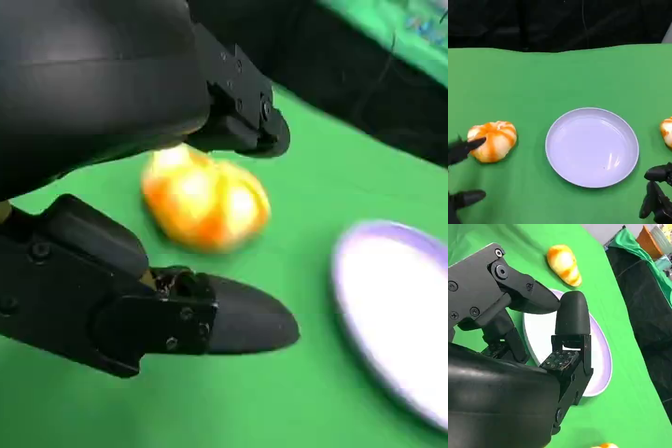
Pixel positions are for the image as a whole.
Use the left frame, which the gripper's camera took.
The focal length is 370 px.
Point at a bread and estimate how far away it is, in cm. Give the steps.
Pixel: (203, 203)
Endpoints: (141, 179), (265, 226)
Apparent size = √((265 - 141)² + (226 - 179)²) = 133 px
True size ≈ 10.5 cm
Distance = focal length × true size / apparent size = 370 × 10.5 / 133 = 29.2 cm
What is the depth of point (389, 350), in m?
0.280
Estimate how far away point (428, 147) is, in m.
0.879
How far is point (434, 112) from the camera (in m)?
0.846
